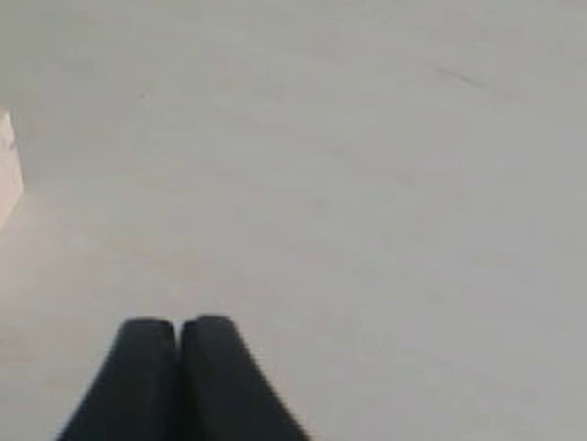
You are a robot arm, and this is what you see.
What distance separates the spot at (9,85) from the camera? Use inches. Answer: 24.9
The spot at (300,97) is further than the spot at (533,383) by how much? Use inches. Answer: 3.5
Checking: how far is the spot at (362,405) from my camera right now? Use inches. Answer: 21.5
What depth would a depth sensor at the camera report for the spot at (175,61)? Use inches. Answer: 25.9
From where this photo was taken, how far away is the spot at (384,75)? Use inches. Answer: 26.4
